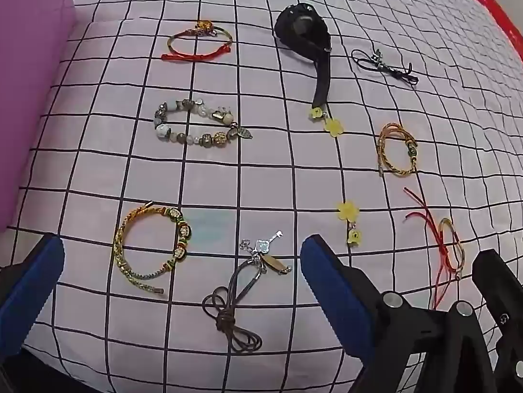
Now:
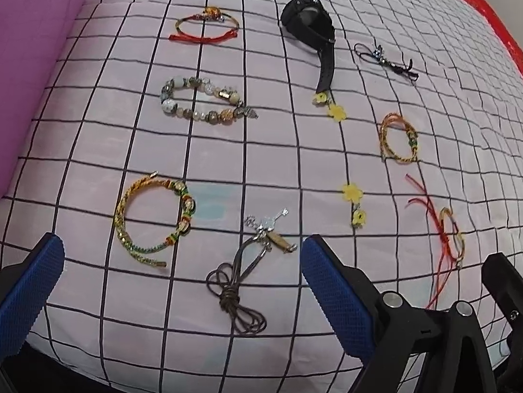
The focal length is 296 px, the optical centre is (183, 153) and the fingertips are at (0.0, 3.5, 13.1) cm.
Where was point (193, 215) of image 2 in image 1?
[189, 241]
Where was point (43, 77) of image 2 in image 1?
[38, 105]
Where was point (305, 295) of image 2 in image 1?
[299, 315]
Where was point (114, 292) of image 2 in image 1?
[116, 316]
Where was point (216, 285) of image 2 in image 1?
[212, 307]
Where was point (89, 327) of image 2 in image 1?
[95, 348]
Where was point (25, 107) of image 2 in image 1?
[23, 137]
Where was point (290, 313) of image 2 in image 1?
[285, 332]
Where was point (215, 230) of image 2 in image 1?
[211, 255]
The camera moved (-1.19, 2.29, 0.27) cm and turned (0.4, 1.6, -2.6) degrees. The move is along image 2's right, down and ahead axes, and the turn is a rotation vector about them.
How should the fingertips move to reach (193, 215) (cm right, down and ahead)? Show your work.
Same point in image 1: (189, 241)
Lens distortion: too large to triangulate
Depth by eye ≈ 21.7 cm
Right of the camera = (x − centre x) × depth ÷ focal length = (193 − 183) × 21.7 ÷ 296 = 0.7 cm
Down from the camera = (y − centre y) × depth ÷ focal length = (215 − 153) × 21.7 ÷ 296 = 4.5 cm
From the fingertips = (right, down, depth) − fingertips = (0.7, 4.5, 21.7) − (0.0, 3.5, 13.1) = (0.7, 1.0, 8.6) cm
Between the fingers? no
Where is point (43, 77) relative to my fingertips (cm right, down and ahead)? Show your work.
Same point in image 1: (38, 105)
Lens distortion: too large to triangulate
Depth by eye ≈ 26.0 cm
Right of the camera ≈ -13.8 cm
Down from the camera ≈ -7.4 cm
From the fingertips = (right, down, depth) − fingertips = (-13.8, -7.4, 26.0) − (0.0, 3.5, 13.1) = (-13.8, -10.9, 12.9) cm
Between the fingers? no
